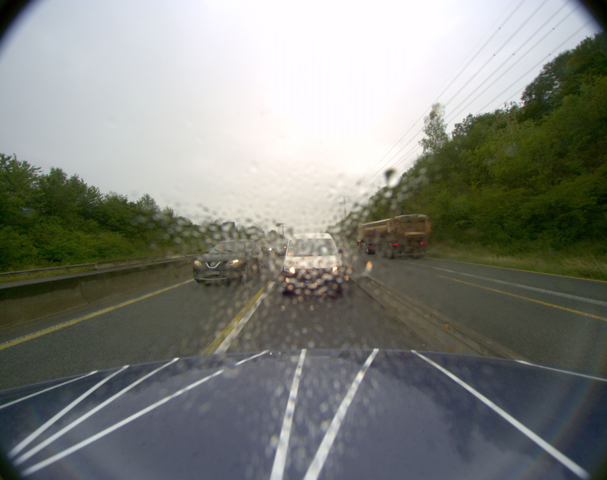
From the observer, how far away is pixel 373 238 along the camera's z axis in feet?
67.1

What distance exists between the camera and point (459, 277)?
8.36m

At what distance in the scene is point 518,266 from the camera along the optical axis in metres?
9.77

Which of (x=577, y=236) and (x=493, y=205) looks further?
(x=493, y=205)

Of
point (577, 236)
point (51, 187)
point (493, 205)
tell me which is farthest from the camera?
point (51, 187)

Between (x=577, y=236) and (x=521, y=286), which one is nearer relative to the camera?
(x=521, y=286)

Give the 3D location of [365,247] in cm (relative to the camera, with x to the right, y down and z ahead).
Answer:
(616, 56, 2144)

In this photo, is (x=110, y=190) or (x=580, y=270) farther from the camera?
(x=110, y=190)

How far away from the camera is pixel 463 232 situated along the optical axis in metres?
18.0

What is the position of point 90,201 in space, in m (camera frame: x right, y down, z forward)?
(-35.19, -6.63, 34.94)

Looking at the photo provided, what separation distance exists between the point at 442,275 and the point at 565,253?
680 cm

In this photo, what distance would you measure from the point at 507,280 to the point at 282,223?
55.0 metres

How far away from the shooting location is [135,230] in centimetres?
3929

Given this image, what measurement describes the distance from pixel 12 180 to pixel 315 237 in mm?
38825

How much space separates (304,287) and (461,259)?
12.6m

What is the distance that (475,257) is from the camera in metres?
13.1

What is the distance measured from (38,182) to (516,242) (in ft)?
175

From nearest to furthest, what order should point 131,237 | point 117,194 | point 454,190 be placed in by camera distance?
point 454,190 → point 131,237 → point 117,194

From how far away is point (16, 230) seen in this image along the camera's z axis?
23.6m

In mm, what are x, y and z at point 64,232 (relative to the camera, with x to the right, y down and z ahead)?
(-31828, -1332, 28198)

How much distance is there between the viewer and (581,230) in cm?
1011

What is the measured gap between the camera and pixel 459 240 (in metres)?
17.8

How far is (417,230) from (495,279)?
4.89m
